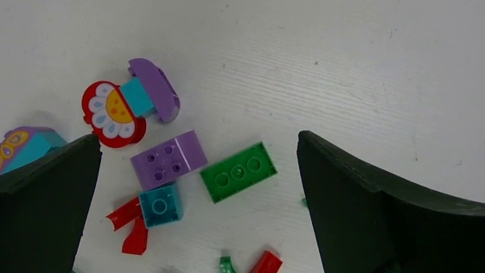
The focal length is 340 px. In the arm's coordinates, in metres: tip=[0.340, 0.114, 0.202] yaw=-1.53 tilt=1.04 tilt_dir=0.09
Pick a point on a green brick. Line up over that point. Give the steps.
Green brick: at (245, 168)
Spot straight below the gripper: (220, 146)
Gap right in the picture ~ 0.023 m
Gap up in the picture ~ -0.021 m
Picture right, in the arm's axes = (cos(yaw), sin(yaw)) = (cos(-1.53), sin(-1.53)) = (0.041, -0.999)
Picture up, in the arm's axes = (-sin(yaw), cos(yaw)) = (0.999, 0.041)
Move = gap right * picture right + gap up * picture up = 0.023 * (0.041, -0.999) + (-0.021) * (0.999, 0.041) = (-0.020, -0.024) m
Goal = tip + move = (0.340, 0.114) + (-0.020, -0.024) = (0.320, 0.090) m
Length of the move = sqrt((-0.020)**2 + (-0.024)**2) = 0.031 m
Lined up to begin with (within 0.02 m)? 0.031 >= 0.02, so no
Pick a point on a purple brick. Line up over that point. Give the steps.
Purple brick: at (178, 155)
Spot straight below the gripper: (220, 146)
Gap right in the picture ~ -0.033 m
Gap up in the picture ~ -0.009 m
Picture right, in the arm's axes = (cos(yaw), sin(yaw)) = (cos(-1.53), sin(-1.53)) = (0.041, -0.999)
Picture up, in the arm's axes = (-sin(yaw), cos(yaw)) = (0.999, 0.041)
Move = gap right * picture right + gap up * picture up = -0.033 * (0.041, -0.999) + (-0.009) * (0.999, 0.041) = (-0.010, 0.033) m
Goal = tip + move = (0.340, 0.114) + (-0.010, 0.033) = (0.330, 0.147) m
Length of the move = sqrt((-0.010)**2 + 0.033**2) = 0.034 m
Lined up to begin with (within 0.02 m)? 0.034 >= 0.02, so no
